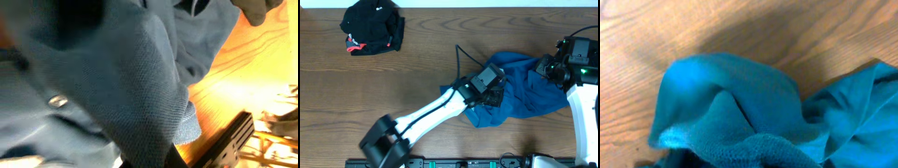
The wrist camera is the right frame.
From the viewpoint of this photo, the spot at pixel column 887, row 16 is 24.1 cm away.
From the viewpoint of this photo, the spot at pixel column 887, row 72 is 23.3 cm away.
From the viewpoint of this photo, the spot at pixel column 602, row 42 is 40.9 cm away.
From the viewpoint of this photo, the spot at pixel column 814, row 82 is 26.9 cm away.
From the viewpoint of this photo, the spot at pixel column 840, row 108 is 24.0 cm away.
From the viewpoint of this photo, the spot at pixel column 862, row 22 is 25.1 cm away.
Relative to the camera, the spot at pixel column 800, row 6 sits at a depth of 28.1 cm.
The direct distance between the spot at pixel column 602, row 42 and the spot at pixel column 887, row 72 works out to 48.3 cm.
